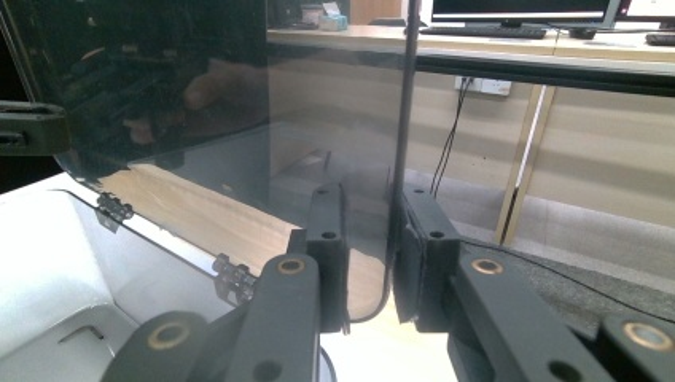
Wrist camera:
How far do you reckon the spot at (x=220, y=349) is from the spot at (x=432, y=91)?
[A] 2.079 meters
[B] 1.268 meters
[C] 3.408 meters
[B]
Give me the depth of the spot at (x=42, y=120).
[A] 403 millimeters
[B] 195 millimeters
[B]
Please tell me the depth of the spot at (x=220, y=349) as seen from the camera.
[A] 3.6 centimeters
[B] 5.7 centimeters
[B]
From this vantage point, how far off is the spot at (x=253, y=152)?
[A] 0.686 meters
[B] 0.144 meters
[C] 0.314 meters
[B]
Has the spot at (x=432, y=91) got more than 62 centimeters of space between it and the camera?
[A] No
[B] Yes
[B]
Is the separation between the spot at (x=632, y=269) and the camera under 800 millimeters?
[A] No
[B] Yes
[A]
